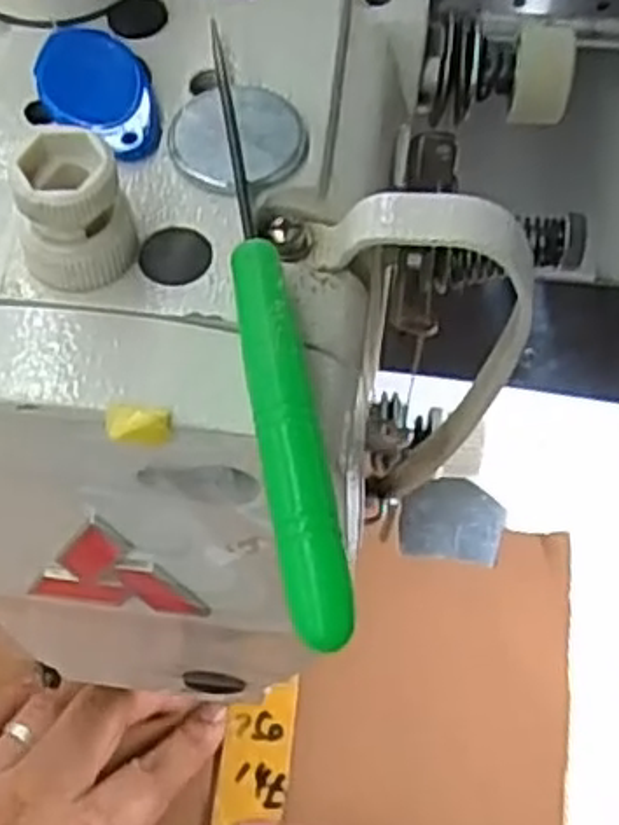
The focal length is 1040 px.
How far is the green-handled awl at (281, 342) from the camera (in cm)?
16.6
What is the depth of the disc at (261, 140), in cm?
18.7
